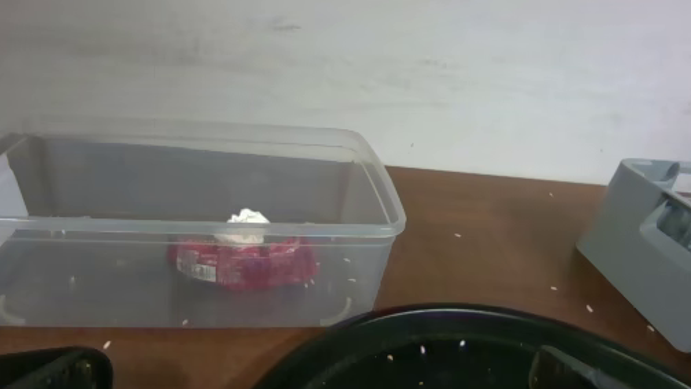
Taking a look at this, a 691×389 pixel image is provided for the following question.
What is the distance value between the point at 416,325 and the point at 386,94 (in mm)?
341

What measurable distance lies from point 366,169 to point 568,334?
20.4 centimetres

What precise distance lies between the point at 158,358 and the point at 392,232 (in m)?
0.18

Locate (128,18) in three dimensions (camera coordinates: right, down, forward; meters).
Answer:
(-0.260, -0.211, 0.525)

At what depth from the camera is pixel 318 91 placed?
581 millimetres

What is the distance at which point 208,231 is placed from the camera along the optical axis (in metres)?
0.27

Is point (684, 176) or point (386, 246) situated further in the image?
point (684, 176)

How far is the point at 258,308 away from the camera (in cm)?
31.2

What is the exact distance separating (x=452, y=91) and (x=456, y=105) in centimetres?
2.0

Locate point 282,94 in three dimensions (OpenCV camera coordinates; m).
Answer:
(-0.083, -0.129, 0.580)

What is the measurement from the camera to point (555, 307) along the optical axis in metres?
0.40

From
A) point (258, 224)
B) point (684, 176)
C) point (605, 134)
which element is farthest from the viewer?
point (605, 134)

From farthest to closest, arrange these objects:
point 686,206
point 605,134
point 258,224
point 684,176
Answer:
point 605,134 > point 684,176 > point 686,206 > point 258,224

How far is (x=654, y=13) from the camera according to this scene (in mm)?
563

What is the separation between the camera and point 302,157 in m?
0.45

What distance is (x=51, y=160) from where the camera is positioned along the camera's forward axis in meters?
0.40

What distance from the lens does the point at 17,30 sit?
521 mm

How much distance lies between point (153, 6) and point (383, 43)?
10.98 inches

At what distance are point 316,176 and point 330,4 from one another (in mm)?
220

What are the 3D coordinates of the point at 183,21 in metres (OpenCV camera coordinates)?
(-0.195, -0.208, 0.532)

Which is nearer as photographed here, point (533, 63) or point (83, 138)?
point (83, 138)

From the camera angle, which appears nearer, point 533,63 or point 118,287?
point 118,287

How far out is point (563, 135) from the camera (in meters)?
0.63
